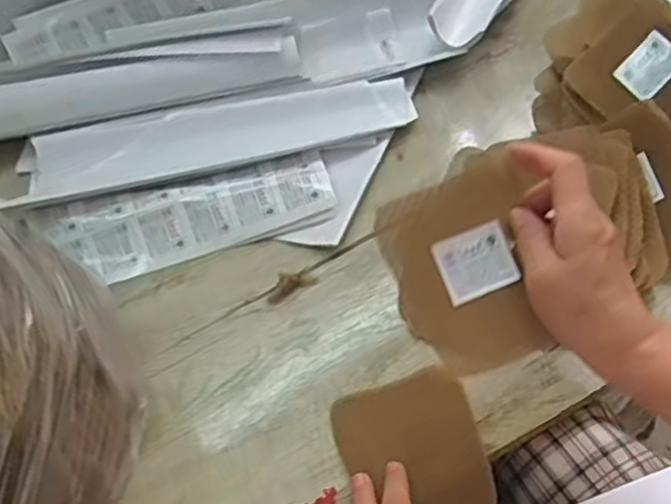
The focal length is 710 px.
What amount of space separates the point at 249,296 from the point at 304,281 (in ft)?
0.152

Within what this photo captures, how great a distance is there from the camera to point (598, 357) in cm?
38.1

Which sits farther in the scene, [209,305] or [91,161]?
[91,161]

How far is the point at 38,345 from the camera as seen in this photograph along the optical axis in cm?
43.1

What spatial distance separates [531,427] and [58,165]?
487 millimetres

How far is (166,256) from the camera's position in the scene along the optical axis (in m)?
0.643

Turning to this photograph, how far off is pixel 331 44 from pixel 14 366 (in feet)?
1.560

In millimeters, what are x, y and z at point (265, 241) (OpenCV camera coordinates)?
(-56, -7, 629)

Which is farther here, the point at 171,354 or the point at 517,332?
the point at 171,354

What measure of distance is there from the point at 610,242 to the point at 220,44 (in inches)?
18.32

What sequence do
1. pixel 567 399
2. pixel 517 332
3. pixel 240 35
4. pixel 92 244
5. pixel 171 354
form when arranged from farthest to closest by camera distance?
pixel 240 35 > pixel 92 244 > pixel 171 354 > pixel 567 399 > pixel 517 332

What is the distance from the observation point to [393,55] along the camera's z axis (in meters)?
0.740

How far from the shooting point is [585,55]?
59.9 cm

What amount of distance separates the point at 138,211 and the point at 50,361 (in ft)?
0.783

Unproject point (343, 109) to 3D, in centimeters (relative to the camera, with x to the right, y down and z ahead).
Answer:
(1.1, -12.7, 67.7)

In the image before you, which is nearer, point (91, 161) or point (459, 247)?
point (459, 247)

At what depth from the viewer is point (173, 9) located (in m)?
0.779

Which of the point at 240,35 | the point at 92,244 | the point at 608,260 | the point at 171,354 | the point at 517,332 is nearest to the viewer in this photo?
the point at 608,260

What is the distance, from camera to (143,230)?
652 mm

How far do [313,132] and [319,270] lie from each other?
144 millimetres

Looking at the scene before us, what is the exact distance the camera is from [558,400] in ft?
1.605

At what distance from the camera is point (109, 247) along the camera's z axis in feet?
2.141

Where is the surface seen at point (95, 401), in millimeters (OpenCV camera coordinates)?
(-154, 100, 495)
